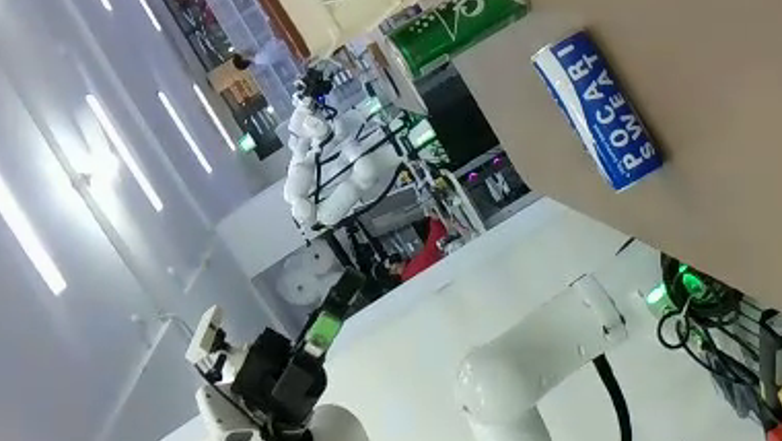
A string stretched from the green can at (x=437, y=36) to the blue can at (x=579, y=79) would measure 15.6 cm.
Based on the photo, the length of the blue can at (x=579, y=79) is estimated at 13.3 cm.
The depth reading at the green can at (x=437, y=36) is 64.9 cm.
